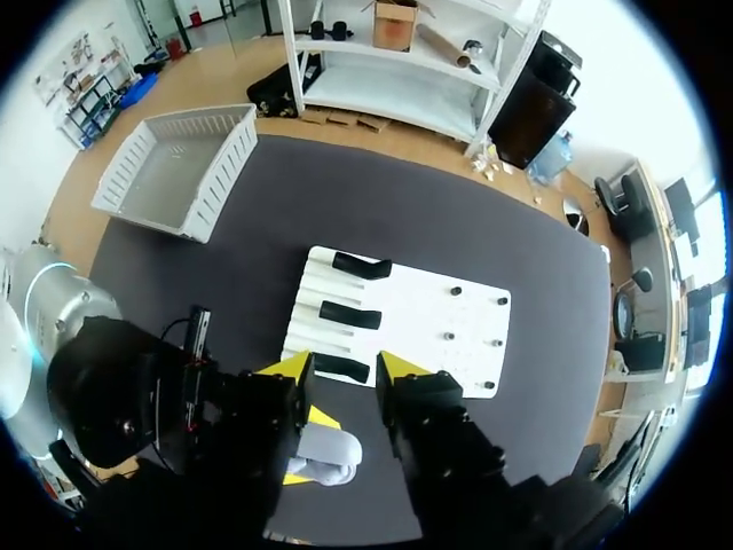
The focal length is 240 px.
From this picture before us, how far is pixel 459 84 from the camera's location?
1218 mm

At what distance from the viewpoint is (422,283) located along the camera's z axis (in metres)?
0.30

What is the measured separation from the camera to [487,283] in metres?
0.31

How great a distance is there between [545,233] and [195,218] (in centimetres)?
57.8

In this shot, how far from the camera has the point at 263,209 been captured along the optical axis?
33.7cm

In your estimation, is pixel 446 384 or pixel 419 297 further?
pixel 419 297

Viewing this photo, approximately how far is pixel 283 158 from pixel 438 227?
27.1cm

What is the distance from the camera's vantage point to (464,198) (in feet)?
1.16

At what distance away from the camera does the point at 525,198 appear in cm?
125.3

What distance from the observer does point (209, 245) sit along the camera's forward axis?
0.32m

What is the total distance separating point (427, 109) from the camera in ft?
4.01

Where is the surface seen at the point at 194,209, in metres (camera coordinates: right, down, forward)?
(-0.199, -0.074, 0.254)

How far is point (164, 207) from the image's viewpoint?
0.34 metres

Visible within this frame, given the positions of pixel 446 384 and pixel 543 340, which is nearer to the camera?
pixel 446 384

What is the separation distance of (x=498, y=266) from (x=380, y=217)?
0.20 meters

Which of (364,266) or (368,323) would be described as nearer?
(368,323)

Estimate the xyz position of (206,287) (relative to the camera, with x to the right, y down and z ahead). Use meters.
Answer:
(-0.206, 0.028, 0.300)

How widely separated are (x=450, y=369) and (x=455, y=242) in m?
0.18

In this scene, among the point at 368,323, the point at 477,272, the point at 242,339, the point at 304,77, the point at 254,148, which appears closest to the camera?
the point at 368,323

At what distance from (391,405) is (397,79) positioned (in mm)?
1864

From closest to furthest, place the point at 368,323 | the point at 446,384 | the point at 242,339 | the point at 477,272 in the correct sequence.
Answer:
the point at 446,384 → the point at 368,323 → the point at 242,339 → the point at 477,272

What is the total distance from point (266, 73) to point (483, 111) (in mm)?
1849

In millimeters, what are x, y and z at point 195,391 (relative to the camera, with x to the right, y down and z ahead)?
(-87, 69, 101)
